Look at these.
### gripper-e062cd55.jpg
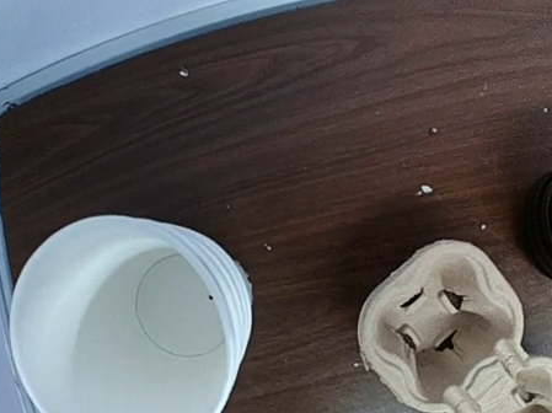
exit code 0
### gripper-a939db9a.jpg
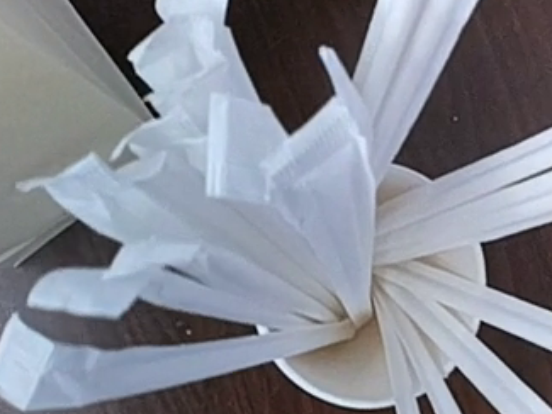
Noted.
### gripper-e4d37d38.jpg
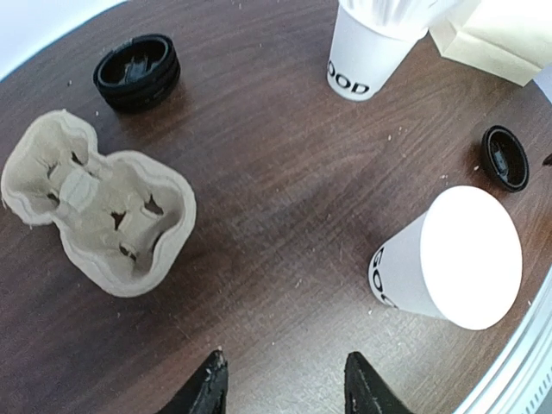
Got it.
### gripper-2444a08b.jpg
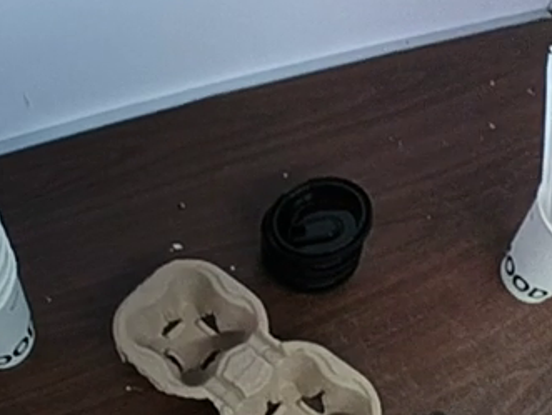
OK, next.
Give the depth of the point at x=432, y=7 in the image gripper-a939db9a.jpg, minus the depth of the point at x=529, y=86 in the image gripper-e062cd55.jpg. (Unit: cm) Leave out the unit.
-17.7

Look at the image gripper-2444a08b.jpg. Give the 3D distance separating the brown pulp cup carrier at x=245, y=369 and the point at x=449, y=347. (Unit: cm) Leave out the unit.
19.3

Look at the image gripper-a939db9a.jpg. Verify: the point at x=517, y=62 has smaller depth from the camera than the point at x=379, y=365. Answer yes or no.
No

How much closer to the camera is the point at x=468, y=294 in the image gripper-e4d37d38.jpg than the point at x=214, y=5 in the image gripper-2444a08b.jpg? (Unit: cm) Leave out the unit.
43.8

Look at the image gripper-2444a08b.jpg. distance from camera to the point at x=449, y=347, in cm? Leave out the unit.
48.2

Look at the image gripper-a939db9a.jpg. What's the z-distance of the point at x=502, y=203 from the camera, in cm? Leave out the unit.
17.9

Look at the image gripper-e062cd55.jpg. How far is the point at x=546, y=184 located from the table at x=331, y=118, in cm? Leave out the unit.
16.9

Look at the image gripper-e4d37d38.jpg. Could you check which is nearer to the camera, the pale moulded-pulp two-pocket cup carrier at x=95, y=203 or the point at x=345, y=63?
pale moulded-pulp two-pocket cup carrier at x=95, y=203

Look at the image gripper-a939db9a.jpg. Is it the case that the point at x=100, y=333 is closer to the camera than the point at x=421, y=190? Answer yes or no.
No

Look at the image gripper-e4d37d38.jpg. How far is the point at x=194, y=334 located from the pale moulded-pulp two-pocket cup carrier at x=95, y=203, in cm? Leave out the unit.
13.6

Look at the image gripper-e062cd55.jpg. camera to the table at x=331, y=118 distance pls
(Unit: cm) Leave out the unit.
31.2

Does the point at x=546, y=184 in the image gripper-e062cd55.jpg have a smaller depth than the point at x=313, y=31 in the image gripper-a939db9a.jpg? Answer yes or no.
Yes

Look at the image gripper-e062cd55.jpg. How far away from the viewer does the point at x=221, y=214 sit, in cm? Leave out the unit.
31.0

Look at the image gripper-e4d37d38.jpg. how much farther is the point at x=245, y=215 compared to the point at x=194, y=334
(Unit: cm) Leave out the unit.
3.3

